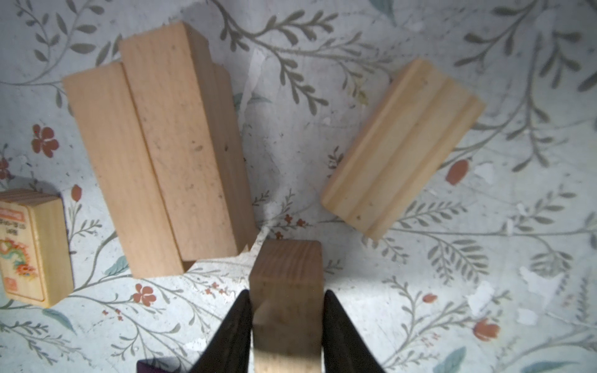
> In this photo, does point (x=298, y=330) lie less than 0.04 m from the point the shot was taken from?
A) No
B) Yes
A) No
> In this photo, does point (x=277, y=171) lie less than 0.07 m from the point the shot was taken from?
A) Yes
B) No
B) No
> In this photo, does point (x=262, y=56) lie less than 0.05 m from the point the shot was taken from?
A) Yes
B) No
B) No
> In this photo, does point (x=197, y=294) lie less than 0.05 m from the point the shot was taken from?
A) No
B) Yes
A) No
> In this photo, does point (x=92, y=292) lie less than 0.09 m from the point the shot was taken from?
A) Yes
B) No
B) No
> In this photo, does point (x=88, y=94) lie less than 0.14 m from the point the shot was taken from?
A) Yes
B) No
A) Yes
